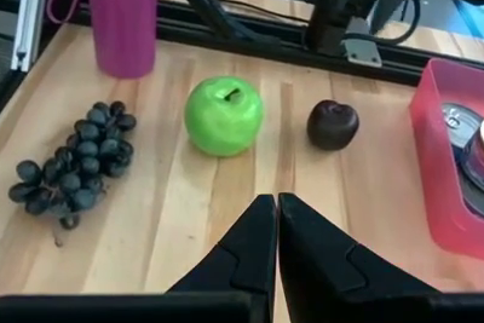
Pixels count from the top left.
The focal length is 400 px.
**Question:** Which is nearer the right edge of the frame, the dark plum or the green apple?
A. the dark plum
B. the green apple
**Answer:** A.

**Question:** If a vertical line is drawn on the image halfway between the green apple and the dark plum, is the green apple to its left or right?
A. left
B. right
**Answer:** A.

